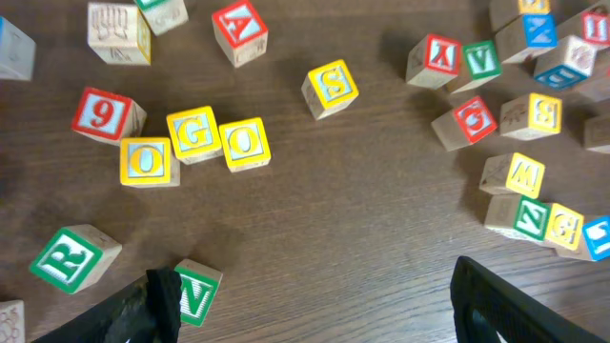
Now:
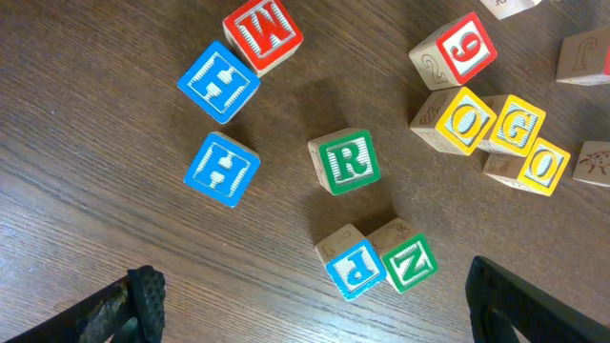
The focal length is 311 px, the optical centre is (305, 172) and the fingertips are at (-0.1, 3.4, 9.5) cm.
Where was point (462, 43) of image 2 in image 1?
[95, 113]
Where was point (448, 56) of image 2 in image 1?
[91, 129]
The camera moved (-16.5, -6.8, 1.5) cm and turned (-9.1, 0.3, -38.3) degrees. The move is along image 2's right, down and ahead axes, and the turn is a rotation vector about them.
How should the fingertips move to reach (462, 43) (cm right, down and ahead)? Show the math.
In image 1: (95, 113)
Lens distortion: small
With the camera's turn undone = (95, 113) rotated by (9.1, -0.3, 38.3) degrees = (181, -68)
Parallax in x = 181 - 462 = -281 px
Pixels from centre = 181 - 305 = -124 px
Depth = (focal length × move right - pixels from centre × move ahead) / parallax = (311 × (-16.5) - (-124) × 1.5) / (-281) = (-5131.5 - (-186)) / (-281) = -4945.5 / (-281) = 17.6 cm
Right of the camera ≈ 9.0 cm
Down from the camera ≈ -7.4 cm
From the fingertips = (right, down, depth) - fingertips = (9.0, -7.4, 17.6) - (-0.1, 3.4, 9.5) = (9.1, -10.8, 8.1) cm
Between the fingers? no
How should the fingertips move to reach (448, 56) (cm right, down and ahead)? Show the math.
In image 1: (91, 129)
Lens distortion: small
With the camera's turn undone = (91, 129) rotated by (9.1, -0.3, 38.3) degrees = (168, -55)
Parallax in x = 168 - 448 = -280 px
Pixels from centre = 168 - 305 = -137 px
Depth = (focal length × move right - pixels from centre × move ahead) / parallax = (311 × (-16.5) - (-137) × 1.5) / (-280) = (-5131.5 - (-205.5)) / (-280) = -4926 / (-280) = 17.6 cm
Right of the camera = (x - centre x) × depth / focal length = (448 - 305) × 17.6 / 311 = 8.1 cm
Down from the camera = (y - centre y) × depth / focal length = (56 - 172) × 17.6 / 311 = -6.6 cm
From the fingertips = (right, down, depth) - fingertips = (8.1, -6.6, 17.6) - (-0.1, 3.4, 9.5) = (8.2, -10.0, 8.1) cm
Between the fingers? no
